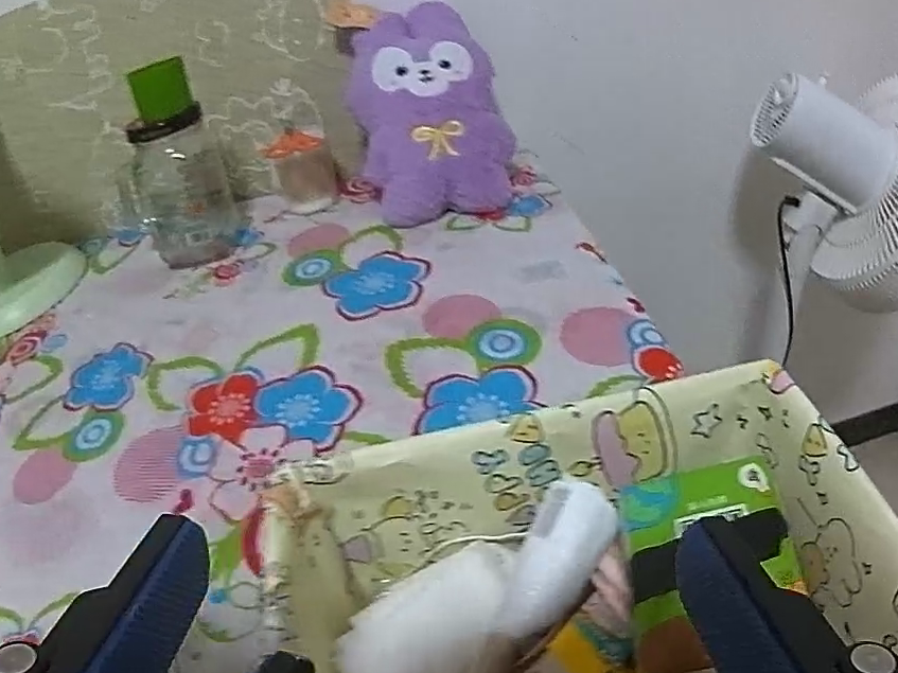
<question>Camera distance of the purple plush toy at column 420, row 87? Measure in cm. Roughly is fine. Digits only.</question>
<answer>55</answer>
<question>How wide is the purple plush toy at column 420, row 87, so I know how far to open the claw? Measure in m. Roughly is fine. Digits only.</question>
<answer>0.12</answer>
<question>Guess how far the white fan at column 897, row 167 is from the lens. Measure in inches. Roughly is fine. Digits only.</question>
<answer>21</answer>
